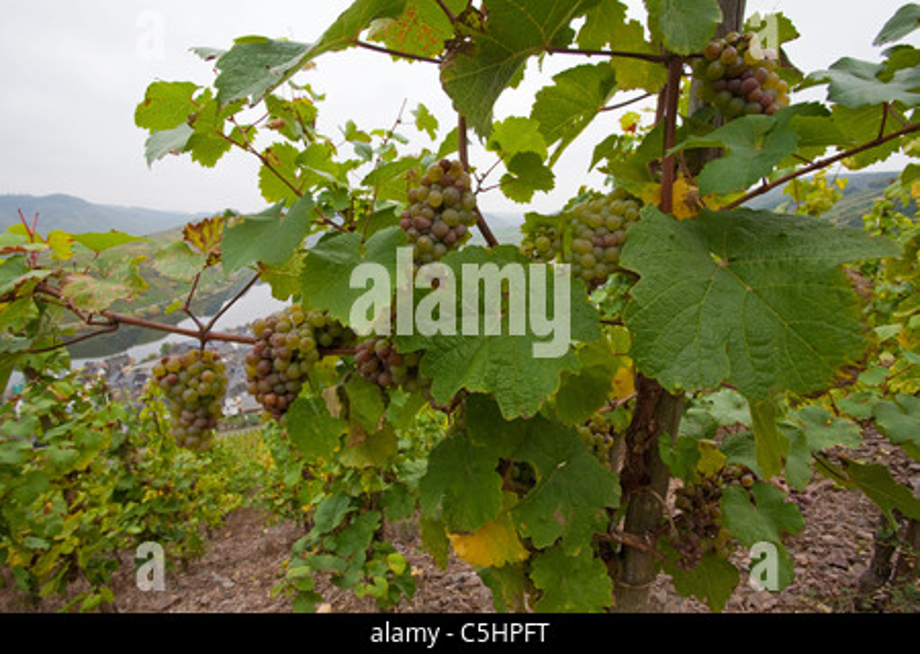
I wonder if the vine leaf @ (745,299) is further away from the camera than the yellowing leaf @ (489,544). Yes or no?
no
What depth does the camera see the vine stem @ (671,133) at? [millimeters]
415
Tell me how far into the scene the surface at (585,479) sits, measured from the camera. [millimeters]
508
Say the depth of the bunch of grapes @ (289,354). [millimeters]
474
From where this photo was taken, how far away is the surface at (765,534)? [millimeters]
532
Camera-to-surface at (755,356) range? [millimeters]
356
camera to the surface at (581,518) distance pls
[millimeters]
502
